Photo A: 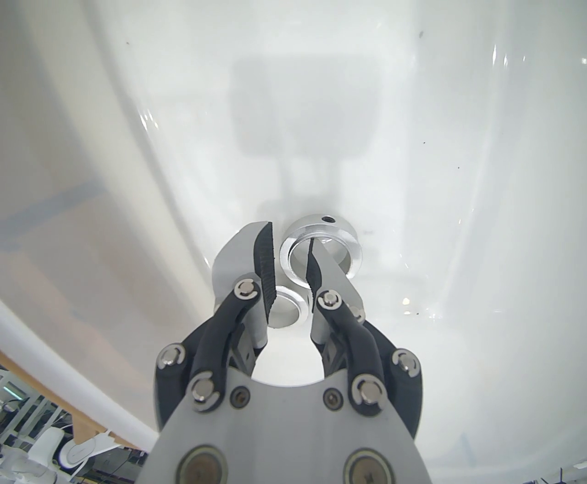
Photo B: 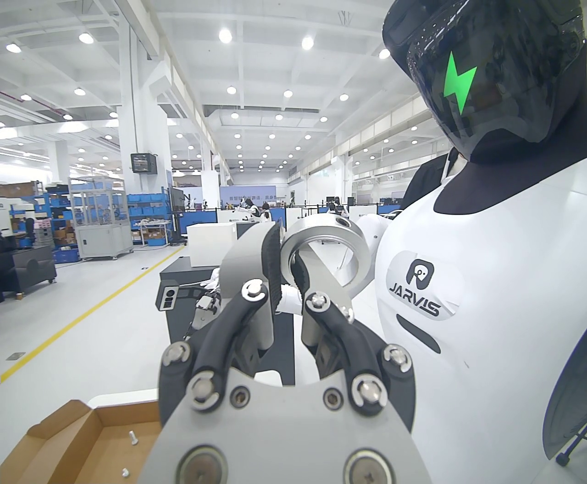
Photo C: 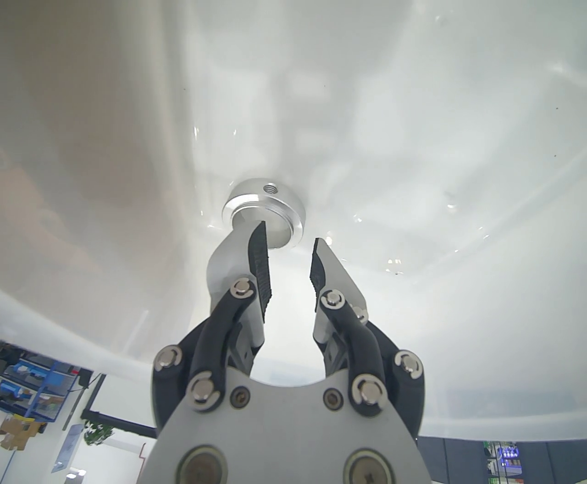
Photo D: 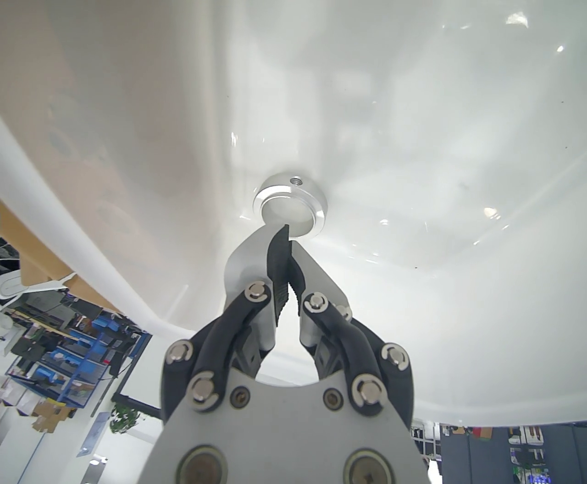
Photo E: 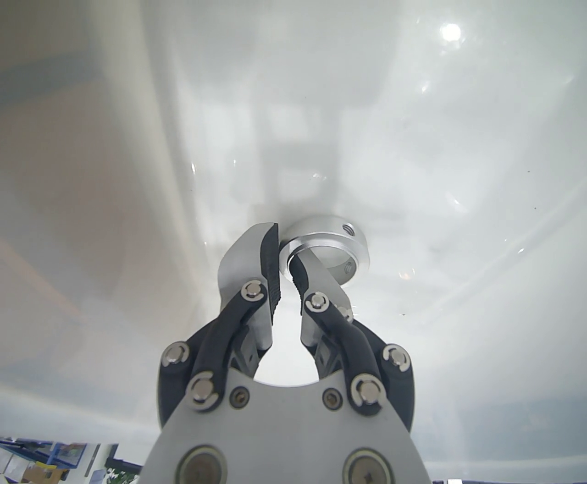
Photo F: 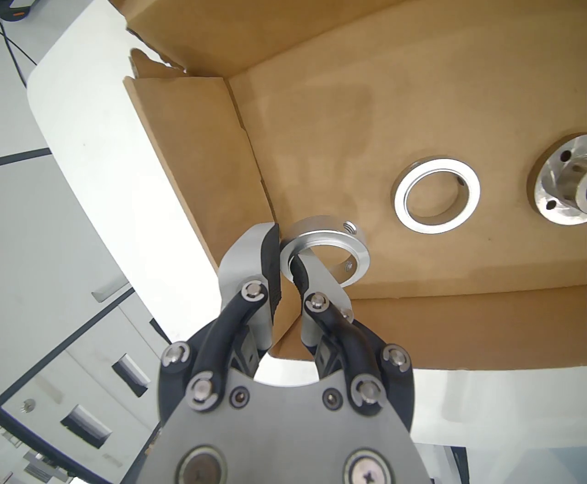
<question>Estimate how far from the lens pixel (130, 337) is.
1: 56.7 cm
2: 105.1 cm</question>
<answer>1</answer>
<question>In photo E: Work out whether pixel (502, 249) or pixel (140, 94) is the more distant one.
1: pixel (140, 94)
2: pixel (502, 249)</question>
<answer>2</answer>
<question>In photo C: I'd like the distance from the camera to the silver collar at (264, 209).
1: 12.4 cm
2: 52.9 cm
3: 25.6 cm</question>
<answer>1</answer>
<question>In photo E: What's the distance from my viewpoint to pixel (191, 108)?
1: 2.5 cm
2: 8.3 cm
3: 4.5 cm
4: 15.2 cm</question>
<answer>2</answer>
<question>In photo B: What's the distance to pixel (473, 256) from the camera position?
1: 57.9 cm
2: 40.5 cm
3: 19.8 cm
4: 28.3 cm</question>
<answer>3</answer>
